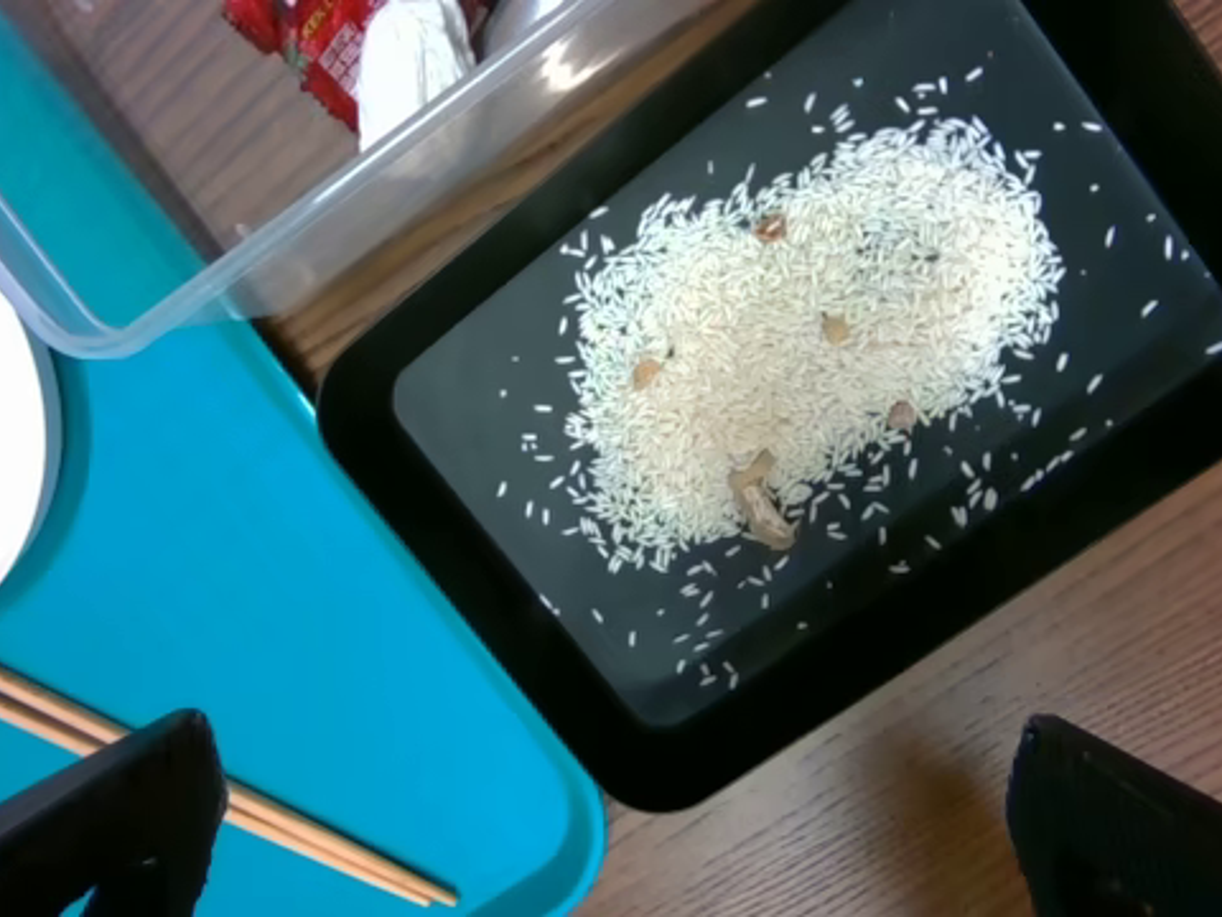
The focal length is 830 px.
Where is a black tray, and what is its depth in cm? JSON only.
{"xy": [665, 737], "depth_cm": 30.9}
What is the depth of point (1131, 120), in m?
0.260
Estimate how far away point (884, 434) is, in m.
0.288
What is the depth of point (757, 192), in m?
0.279
